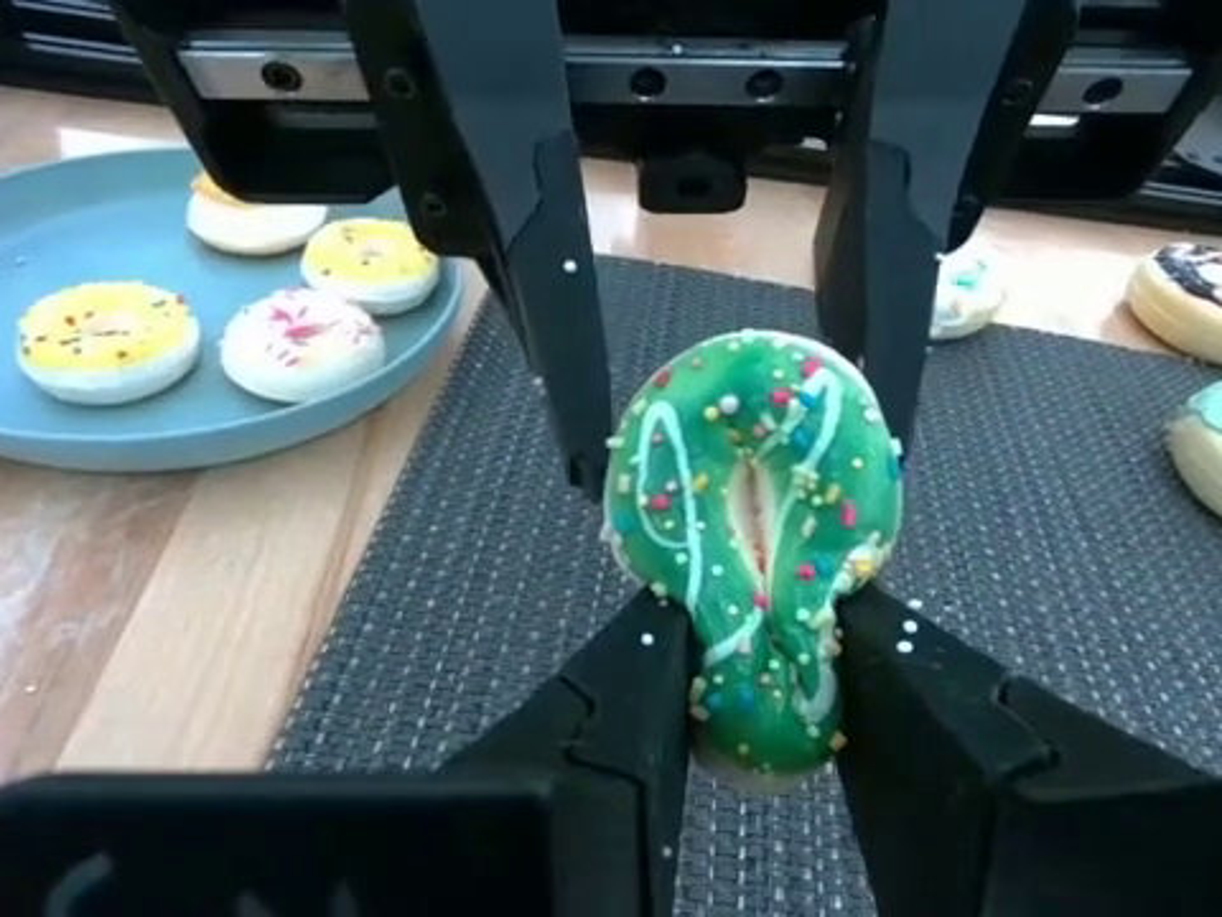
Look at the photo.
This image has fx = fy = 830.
Is the white donut at pixel (301,345) too wide to fit between gripper fingers opened all the way to 30 mm? Write 1 for yes and 0 for no. -> 1
The green donut at pixel (754,495) is the target. Which way does the white donut at pixel (301,345) have to move in the image to reach it, right or left? -> right
If the white donut at pixel (301,345) were slid to the green donut at pixel (754,495), which way would it move in the image, down or up? -> down
Quick one: is the white donut at pixel (301,345) farther from the lens than the green donut at pixel (754,495), or closer? -> farther
